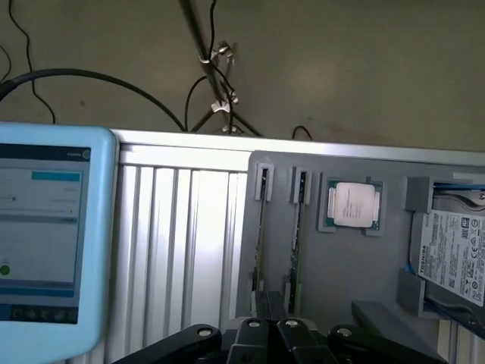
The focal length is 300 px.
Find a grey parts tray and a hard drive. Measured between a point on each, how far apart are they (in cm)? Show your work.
Grey parts tray: pixel (349, 265), depth ≈ 29.8 cm
Hard drive: pixel (447, 249), depth ≈ 23.8 cm
Gap across the image ≈ 6.4 cm
Depth gap = 29.8 - 23.8 = 6.0 cm
Straight-line distance = √(gap across the image² + depth gap²) = √(6.4² + 6.0²) = 8.8 cm
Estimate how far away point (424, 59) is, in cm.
117.4
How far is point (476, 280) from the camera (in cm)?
20.7
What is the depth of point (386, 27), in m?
1.178
